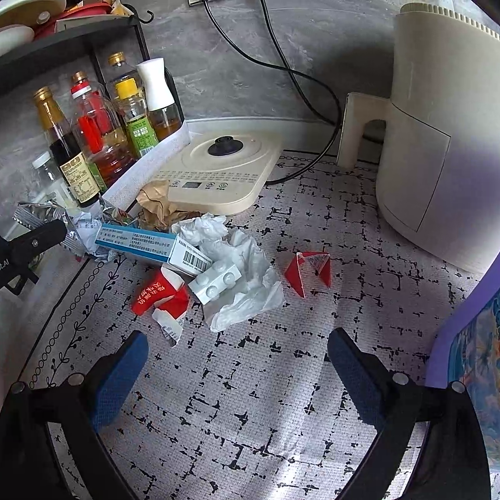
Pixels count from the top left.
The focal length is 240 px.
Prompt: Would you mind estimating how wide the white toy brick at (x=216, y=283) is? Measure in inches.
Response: 0.9

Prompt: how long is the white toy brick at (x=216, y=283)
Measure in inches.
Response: 1.7

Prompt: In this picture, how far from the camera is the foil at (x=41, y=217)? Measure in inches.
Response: 5.5

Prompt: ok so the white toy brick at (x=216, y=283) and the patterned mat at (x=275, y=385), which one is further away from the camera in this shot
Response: white toy brick

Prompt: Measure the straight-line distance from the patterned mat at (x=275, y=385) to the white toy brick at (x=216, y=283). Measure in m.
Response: 0.093

